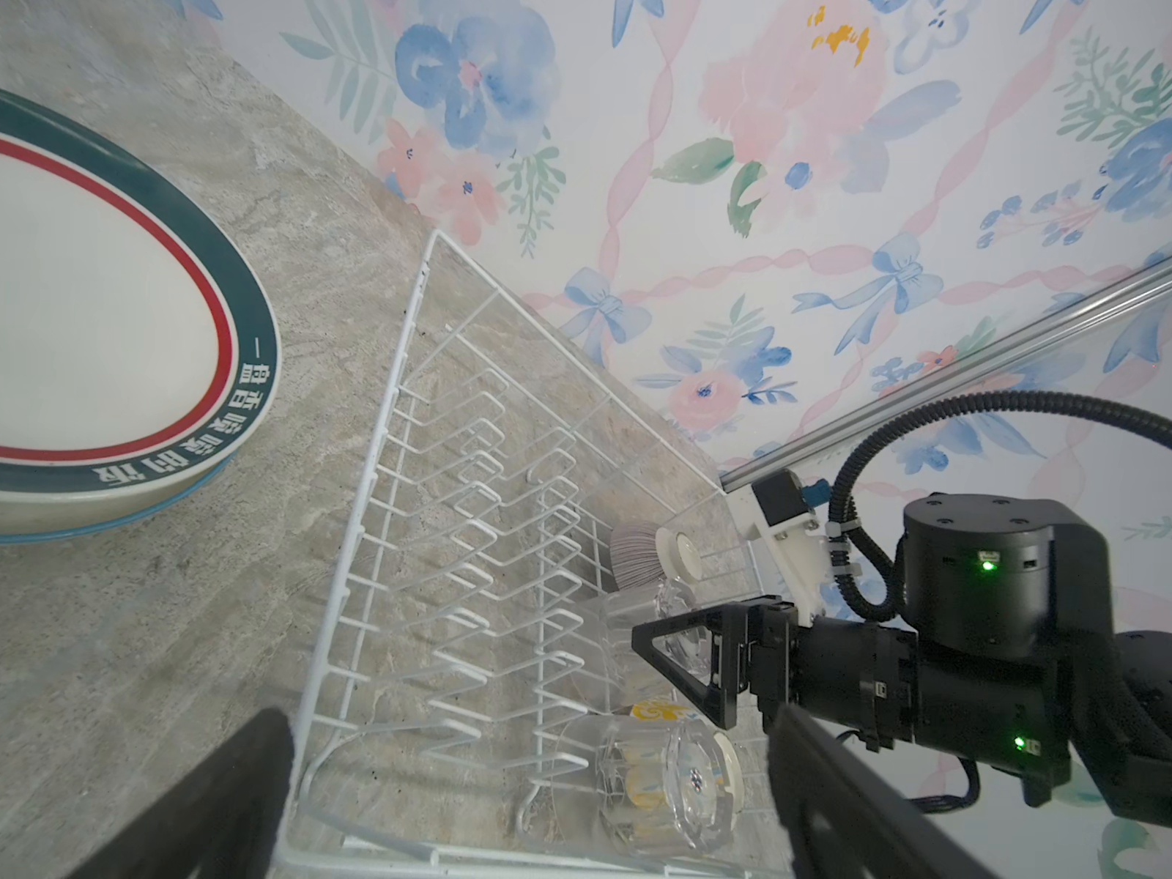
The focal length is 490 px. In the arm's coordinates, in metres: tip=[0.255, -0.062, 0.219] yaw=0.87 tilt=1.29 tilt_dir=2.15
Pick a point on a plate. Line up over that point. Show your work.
Plate: pixel (61, 334)
Going straight down, the gripper lands at: (175, 827)
Gap right in the image: about -0.126 m
Gap up in the image: about 0.165 m
Image right, in the arm's axes = (cos(yaw), sin(yaw)) = (cos(0.87), sin(0.87)) = (0.645, 0.764)
Image up, in the arm's axes = (-sin(yaw), cos(yaw)) = (-0.764, 0.645)
Move = gap right * image right + gap up * image up = -0.126 * (0.645, 0.764) + 0.165 * (-0.764, 0.645) = (-0.207, 0.010) m
Target = tip + move = (0.255, -0.062) + (-0.207, 0.010) = (0.048, -0.052) m
Length of the move = sqrt((-0.207)^2 + 0.010^2) = 0.207 m
Lined up to begin with (within 0.02 m)? 0.207 >= 0.02, so no
